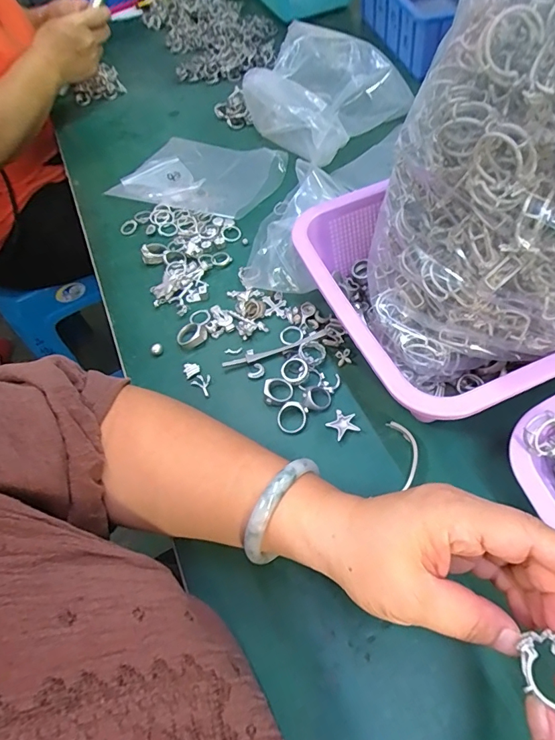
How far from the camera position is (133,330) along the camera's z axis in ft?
1.387

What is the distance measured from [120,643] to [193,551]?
0.366 ft

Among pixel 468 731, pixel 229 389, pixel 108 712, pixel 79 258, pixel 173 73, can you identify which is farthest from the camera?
pixel 79 258

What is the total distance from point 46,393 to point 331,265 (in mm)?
258

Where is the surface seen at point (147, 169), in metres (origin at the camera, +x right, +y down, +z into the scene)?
(-0.167, -0.260, 0.560)

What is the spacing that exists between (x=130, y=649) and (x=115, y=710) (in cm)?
2.3

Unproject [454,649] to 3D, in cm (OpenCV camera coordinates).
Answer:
(10.6, 16.7, 25.5)

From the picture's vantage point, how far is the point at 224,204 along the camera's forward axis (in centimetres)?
50.0

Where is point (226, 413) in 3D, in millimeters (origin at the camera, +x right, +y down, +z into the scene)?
(-42, 36, 365)

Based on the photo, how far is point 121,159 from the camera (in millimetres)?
603

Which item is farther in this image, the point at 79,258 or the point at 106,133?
the point at 79,258

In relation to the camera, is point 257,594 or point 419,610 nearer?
point 419,610

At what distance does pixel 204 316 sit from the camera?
16.58 inches

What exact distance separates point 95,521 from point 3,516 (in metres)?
0.078

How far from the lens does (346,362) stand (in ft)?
1.226

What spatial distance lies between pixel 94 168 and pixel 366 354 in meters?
0.508

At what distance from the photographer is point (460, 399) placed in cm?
25.6

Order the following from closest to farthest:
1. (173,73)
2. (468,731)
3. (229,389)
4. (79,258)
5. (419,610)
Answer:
(419,610) < (468,731) < (229,389) < (173,73) < (79,258)

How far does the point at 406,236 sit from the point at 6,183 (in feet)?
2.159

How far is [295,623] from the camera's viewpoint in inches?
10.83

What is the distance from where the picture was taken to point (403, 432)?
32.8cm

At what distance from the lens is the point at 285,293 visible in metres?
0.417

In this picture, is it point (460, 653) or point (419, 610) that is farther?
point (460, 653)
